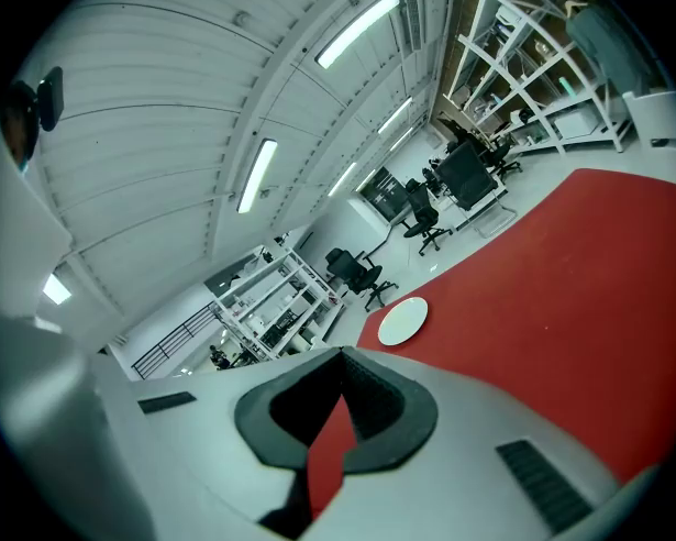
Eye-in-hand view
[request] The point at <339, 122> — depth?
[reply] 240.6 cm.
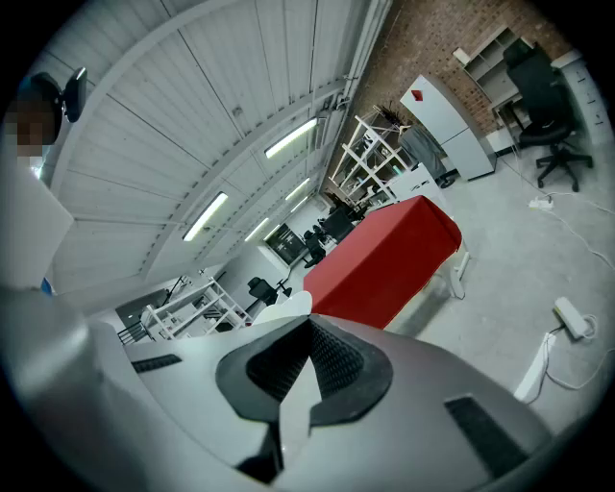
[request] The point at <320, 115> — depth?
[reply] 236.2 cm.
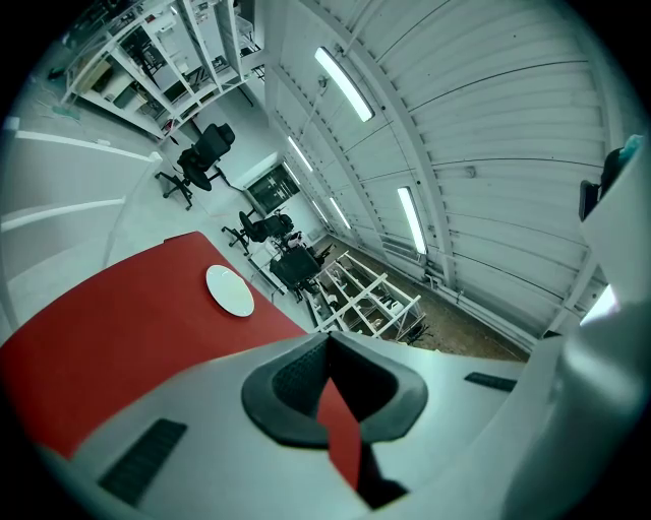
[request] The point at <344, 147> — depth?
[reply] 272.4 cm.
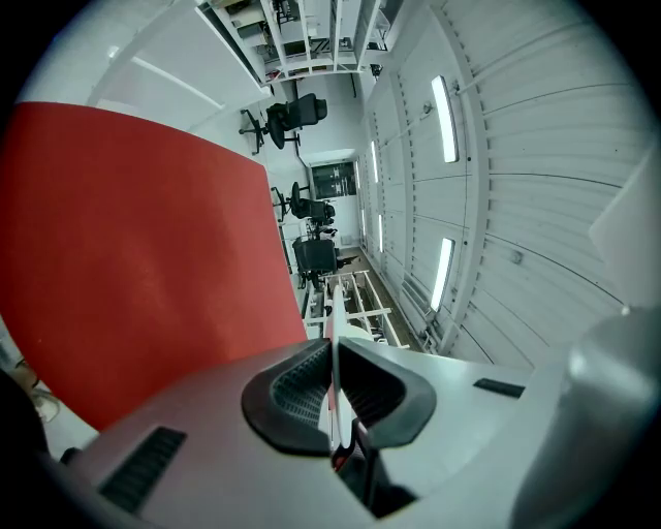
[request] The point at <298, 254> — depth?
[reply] 211.7 cm.
